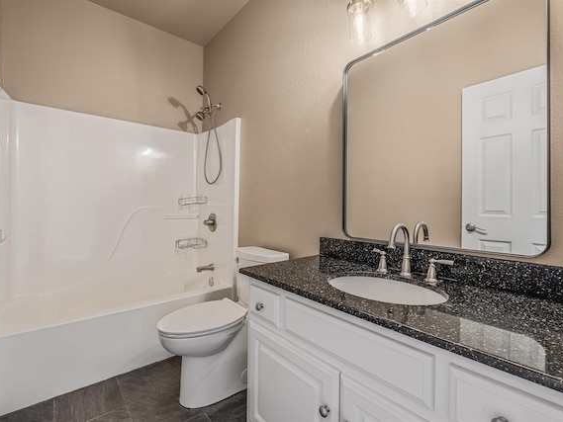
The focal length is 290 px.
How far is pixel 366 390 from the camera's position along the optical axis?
32.8 inches

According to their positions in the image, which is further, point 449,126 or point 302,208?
point 302,208

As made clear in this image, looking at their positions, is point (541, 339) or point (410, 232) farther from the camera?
point (410, 232)

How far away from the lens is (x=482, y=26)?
109 cm

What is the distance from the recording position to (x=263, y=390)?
1217mm

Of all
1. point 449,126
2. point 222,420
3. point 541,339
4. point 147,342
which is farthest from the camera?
point 147,342

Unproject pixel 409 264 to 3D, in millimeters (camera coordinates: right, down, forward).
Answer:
(518, 218, 1196)

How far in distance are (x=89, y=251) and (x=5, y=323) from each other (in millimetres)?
719

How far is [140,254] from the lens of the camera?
2.56 meters

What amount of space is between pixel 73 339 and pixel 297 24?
2374 mm

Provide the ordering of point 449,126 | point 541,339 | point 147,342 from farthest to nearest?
point 147,342
point 449,126
point 541,339

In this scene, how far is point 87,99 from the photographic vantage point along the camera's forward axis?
7.70ft

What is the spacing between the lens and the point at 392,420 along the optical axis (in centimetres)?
77

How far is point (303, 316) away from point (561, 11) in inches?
50.8

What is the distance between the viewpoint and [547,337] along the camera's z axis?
0.66 meters

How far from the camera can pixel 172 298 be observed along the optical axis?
207cm

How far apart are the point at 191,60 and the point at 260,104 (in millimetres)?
1285

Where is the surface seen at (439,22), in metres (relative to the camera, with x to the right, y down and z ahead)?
(0.65, -0.77, 1.20)

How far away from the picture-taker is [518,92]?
3.28 ft

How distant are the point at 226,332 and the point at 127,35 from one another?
8.63 feet

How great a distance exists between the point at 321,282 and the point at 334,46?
130 cm

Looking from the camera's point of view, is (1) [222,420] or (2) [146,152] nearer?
(1) [222,420]

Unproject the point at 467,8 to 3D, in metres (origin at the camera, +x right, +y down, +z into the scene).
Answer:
(0.71, -0.77, 1.12)
